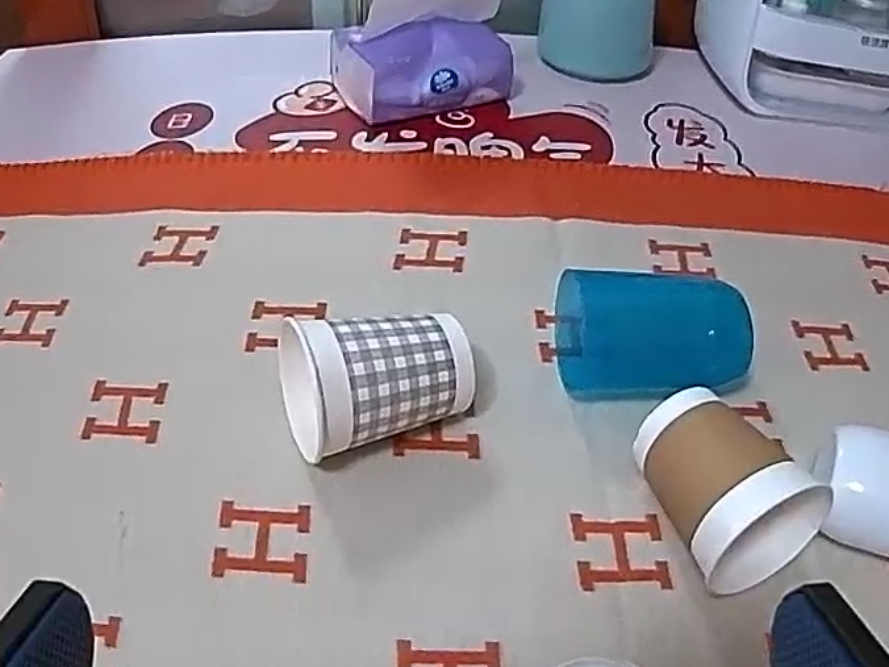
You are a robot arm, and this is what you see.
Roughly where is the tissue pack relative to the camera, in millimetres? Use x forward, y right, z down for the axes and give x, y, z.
(639, 2, -241)
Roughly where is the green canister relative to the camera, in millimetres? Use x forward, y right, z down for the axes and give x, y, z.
(669, 160, -327)
